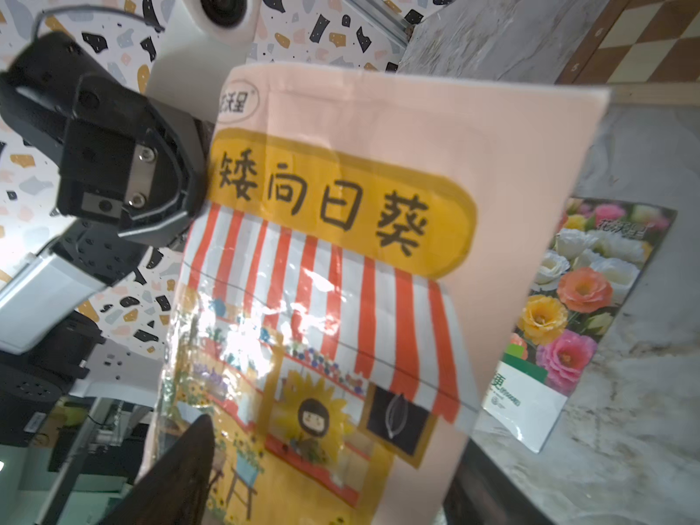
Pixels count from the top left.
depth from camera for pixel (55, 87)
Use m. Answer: approximately 0.163 m
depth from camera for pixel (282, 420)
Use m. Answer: approximately 0.083 m
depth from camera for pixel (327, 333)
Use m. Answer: approximately 0.077 m
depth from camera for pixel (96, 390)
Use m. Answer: approximately 0.358 m
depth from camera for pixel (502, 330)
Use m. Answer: approximately 0.064 m
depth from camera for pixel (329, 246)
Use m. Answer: approximately 0.077 m
